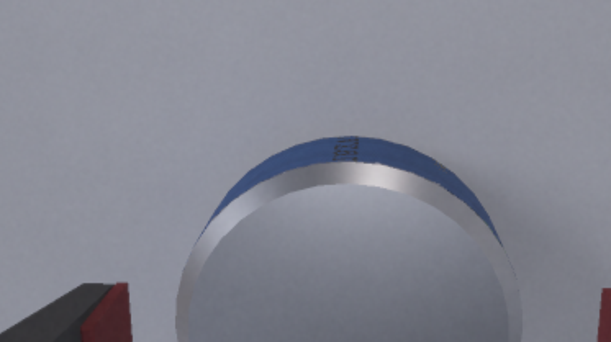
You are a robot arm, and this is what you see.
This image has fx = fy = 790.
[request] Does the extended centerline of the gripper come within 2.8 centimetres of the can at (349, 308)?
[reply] yes
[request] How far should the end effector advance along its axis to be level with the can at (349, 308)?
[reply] 39 millimetres
